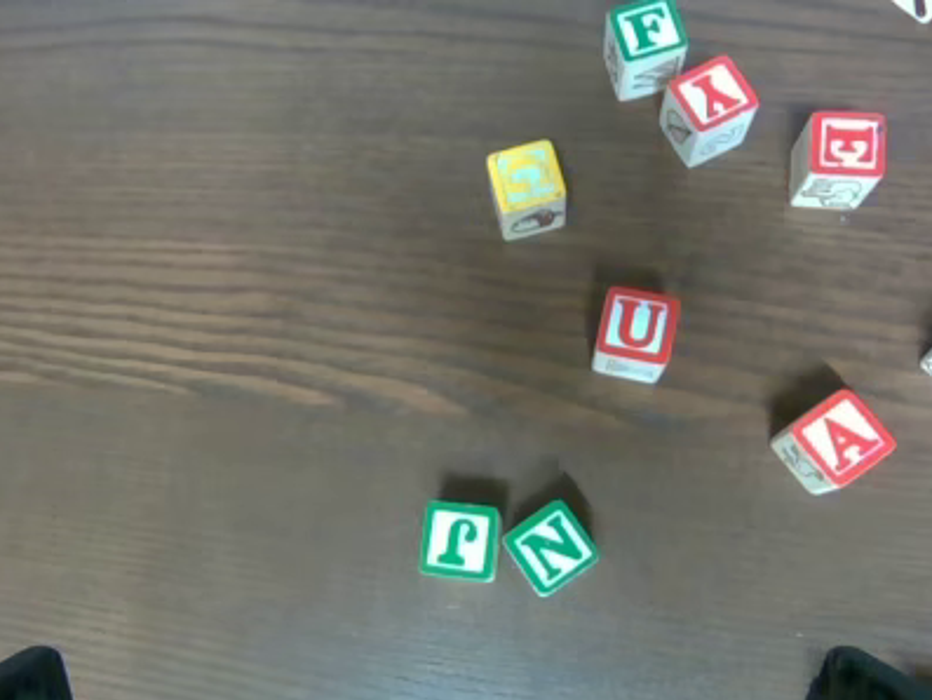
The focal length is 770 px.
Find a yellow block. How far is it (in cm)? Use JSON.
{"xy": [529, 186], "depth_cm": 34.2}
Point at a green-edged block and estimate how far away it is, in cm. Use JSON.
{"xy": [550, 543], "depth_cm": 30.9}
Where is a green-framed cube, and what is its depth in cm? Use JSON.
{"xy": [639, 62], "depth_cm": 34.9}
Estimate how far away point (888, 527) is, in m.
0.32
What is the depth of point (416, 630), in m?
0.34
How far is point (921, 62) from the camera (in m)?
0.36
